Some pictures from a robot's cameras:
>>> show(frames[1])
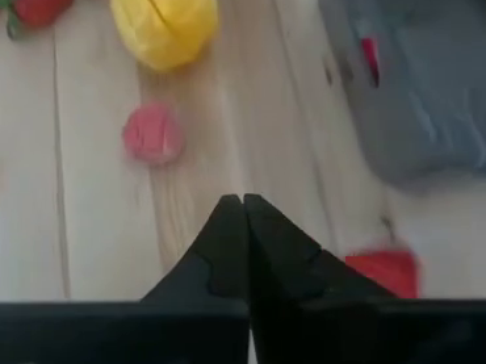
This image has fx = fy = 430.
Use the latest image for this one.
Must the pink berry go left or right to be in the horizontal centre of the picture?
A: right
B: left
A

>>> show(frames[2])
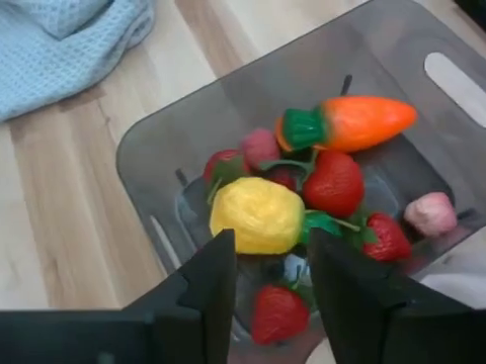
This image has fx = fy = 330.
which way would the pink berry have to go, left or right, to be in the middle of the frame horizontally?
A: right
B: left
B

